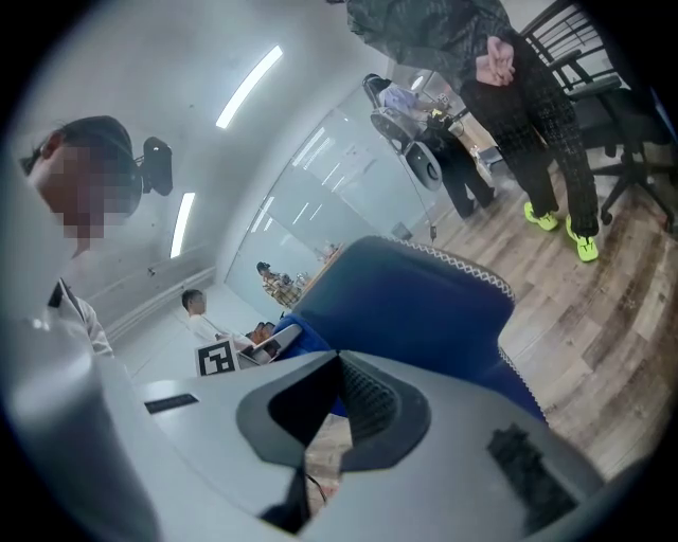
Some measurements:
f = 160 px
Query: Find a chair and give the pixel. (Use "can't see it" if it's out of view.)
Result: 412,295
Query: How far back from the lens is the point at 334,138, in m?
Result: approximately 2.1 metres
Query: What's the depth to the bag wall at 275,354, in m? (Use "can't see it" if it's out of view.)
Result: can't see it
